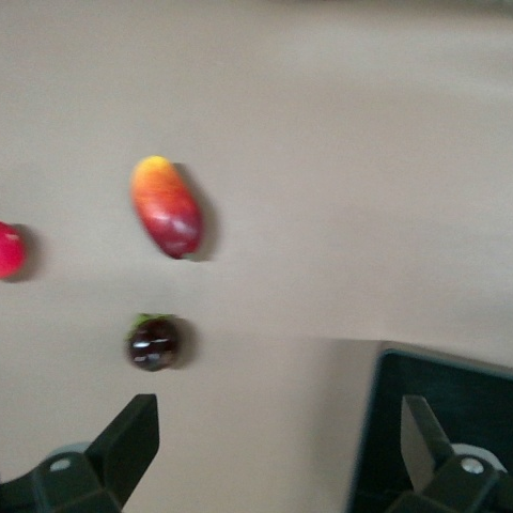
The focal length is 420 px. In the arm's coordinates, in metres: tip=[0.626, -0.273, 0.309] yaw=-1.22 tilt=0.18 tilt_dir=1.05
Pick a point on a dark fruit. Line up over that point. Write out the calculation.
Dark fruit: at (154, 341)
Going straight down, the gripper lands at: (330, 329)
Error right in the image ≈ -0.190 m
Error up in the image ≈ -0.007 m
Image right, in the arm's axes = (cos(yaw), sin(yaw)) = (cos(-1.22), sin(-1.22)) = (0.344, -0.939)
Image up, in the arm's axes = (-sin(yaw), cos(yaw)) = (0.939, 0.344)
Move = error right × image right + error up × image up = -0.190 × (0.344, -0.939) + (-0.007) × (0.939, 0.344) = (-0.072, 0.176) m
Target = tip + move = (0.626, -0.273) + (-0.072, 0.176) = (0.554, -0.097) m
Distance to move = √((-0.072)² + 0.176²) = 0.190 m
Lined up already (within 0.02 m)? 0.190 ≥ 0.02, so no
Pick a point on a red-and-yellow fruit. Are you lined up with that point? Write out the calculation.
Red-and-yellow fruit: at (168, 211)
Going straight down, the gripper lands at: (330, 329)
Error right in the image ≈ -0.168 m
Error up in the image ≈ 0.134 m
Image right, in the arm's axes = (cos(yaw), sin(yaw)) = (cos(-1.22), sin(-1.22)) = (0.344, -0.939)
Image up, in the arm's axes = (-sin(yaw), cos(yaw)) = (0.939, 0.344)
Move = error right × image right + error up × image up = -0.168 × (0.344, -0.939) + 0.134 × (0.939, 0.344) = (0.068, 0.204) m
Target = tip + move = (0.626, -0.273) + (0.068, 0.204) = (0.694, -0.069) m
Distance to move = √(0.068² + 0.204²) = 0.215 m
Lined up (within 0.02 m)? 0.215 ≥ 0.02, so no
